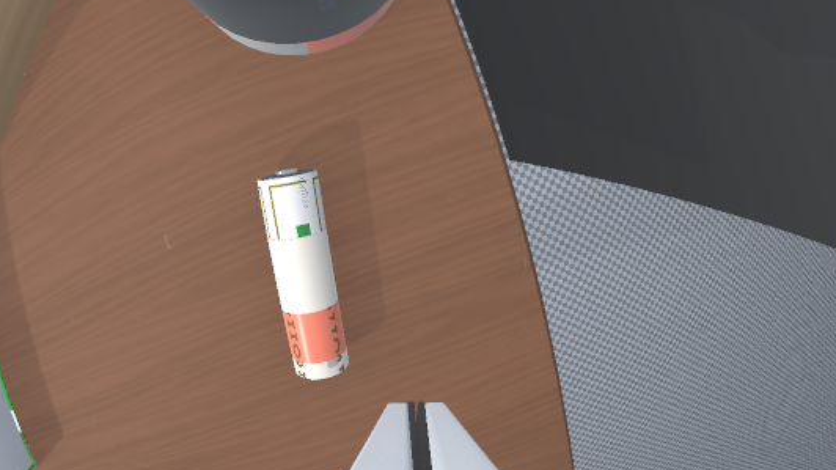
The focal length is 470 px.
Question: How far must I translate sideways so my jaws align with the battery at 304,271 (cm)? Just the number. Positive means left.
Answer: +3.1

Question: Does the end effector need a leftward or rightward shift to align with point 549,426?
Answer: right

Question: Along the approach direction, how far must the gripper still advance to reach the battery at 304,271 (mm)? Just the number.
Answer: 35

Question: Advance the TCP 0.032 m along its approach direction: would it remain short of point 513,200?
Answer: Yes.

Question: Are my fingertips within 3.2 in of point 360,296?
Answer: Yes.

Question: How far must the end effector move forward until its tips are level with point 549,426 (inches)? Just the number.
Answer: 2.0

